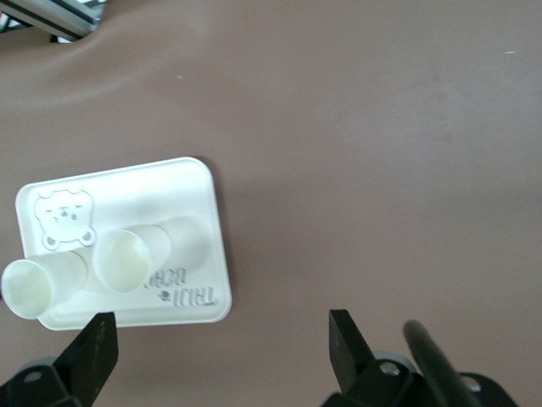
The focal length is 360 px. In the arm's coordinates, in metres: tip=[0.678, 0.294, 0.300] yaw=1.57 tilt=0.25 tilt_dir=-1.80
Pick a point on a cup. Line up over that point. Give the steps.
Cup: at (40, 281)
Going straight down, the gripper lands at: (293, 217)
Offset right in the image ≈ -0.313 m
Offset up in the image ≈ -0.078 m
Image right, in the arm's axes = (cos(yaw), sin(yaw)) = (cos(1.57), sin(1.57)) = (0.001, 1.000)
Image up, in the arm's axes = (-sin(yaw), cos(yaw)) = (-1.000, 0.001)
Move = offset right × image right + offset up × image up = -0.313 × (0.001, 1.000) + (-0.078) × (-1.000, 0.001) = (0.078, -0.313) m
New position = tip + move = (0.678, 0.294) + (0.078, -0.313) = (0.756, -0.019) m
Length of the move = √(0.078² + (-0.313)²) = 0.323 m
Lined up already (within 0.02 m)? 0.323 ≥ 0.02, so no
